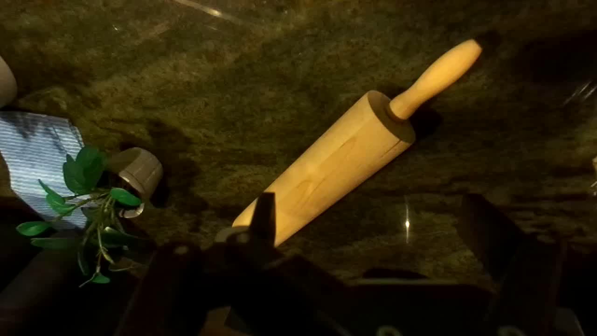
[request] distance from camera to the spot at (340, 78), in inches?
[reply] 13.3 in
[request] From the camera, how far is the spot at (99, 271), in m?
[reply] 0.536 m
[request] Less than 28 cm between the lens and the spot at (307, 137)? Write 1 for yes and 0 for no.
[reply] 0
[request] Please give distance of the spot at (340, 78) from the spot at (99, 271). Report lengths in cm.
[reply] 47.7 cm
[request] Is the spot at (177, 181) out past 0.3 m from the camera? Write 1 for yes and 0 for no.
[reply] 1
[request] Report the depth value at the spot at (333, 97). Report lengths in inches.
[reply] 13.8 in
